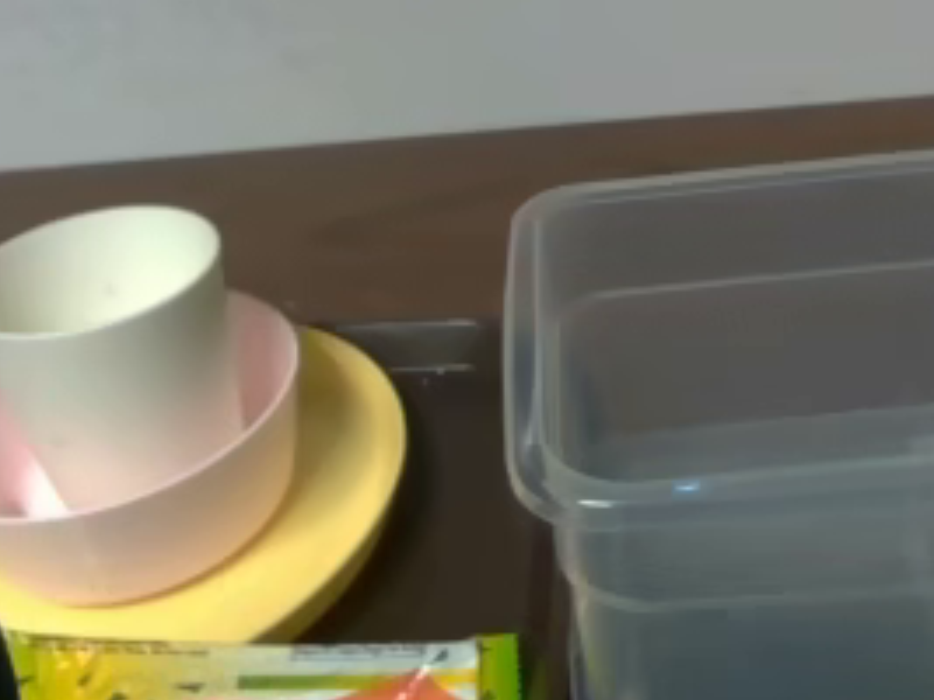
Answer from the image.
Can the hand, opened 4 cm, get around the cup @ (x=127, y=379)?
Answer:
no
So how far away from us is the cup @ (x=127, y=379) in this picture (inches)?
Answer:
12.1 in
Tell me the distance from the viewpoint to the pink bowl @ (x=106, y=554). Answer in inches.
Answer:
12.3 in
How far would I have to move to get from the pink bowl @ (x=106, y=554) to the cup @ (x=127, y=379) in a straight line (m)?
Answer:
0.050 m
